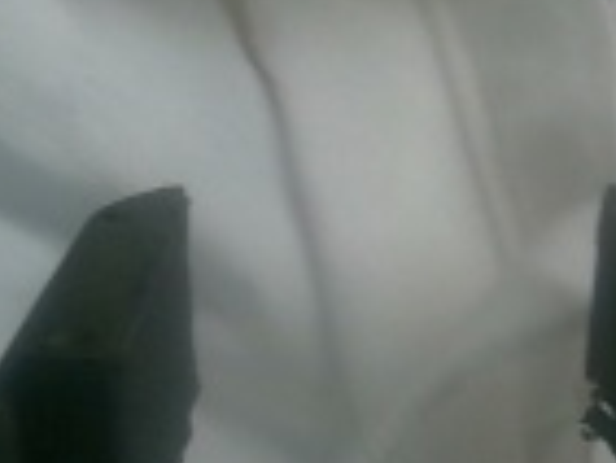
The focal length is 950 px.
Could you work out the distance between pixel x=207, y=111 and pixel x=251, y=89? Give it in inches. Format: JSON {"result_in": 0.4}
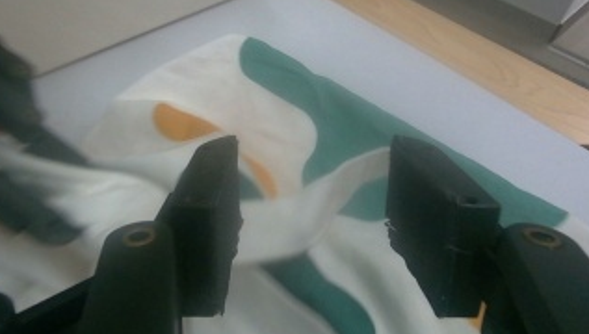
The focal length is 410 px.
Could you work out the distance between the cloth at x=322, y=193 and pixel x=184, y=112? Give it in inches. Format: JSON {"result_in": 3.6}
